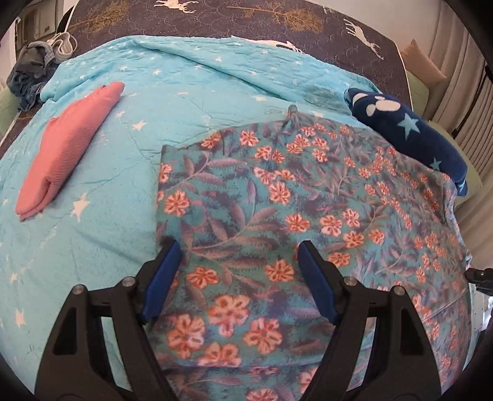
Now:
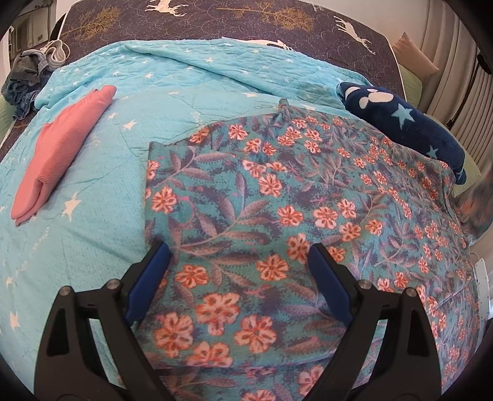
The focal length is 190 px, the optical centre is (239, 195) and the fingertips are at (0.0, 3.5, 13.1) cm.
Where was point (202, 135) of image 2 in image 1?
[214, 140]
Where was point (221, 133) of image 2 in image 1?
[233, 139]
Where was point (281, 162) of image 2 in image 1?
[289, 170]
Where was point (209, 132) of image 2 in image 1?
[221, 137]
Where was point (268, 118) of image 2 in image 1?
[279, 126]
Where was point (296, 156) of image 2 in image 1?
[304, 165]
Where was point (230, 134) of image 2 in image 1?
[241, 140]
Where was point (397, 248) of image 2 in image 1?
[396, 257]
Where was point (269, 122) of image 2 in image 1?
[279, 129]
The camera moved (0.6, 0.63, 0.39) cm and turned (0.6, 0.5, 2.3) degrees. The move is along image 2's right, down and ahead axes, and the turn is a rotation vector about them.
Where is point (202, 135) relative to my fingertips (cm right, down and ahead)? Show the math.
In image 1: (214, 140)
Lens distortion: small
With the camera's turn undone = (214, 140) rotated by (-0.6, -0.5, -2.3) degrees = (210, 143)
Parallax in x = 210 − 202 = 8 px, too small to triangulate
Depth by eye ≈ 14.6 cm
Right of the camera ≈ -3.0 cm
Down from the camera ≈ -4.8 cm
Offset = (right, down, depth) − fingertips = (-3.0, -4.8, 14.6) − (0.0, 3.5, 13.1) = (-3.0, -8.3, 1.5) cm
Between the fingers? no
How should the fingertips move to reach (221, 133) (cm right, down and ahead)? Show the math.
In image 1: (233, 139)
Lens distortion: small
With the camera's turn undone = (233, 139) rotated by (-0.6, -0.5, -2.3) degrees = (229, 141)
Parallax in x = 229 − 221 = 8 px, too small to triangulate
Depth by eye ≈ 14.9 cm
Right of the camera ≈ -1.5 cm
Down from the camera ≈ -5.0 cm
Offset = (right, down, depth) − fingertips = (-1.5, -5.0, 14.9) − (0.0, 3.5, 13.1) = (-1.5, -8.5, 1.8) cm
Between the fingers? no
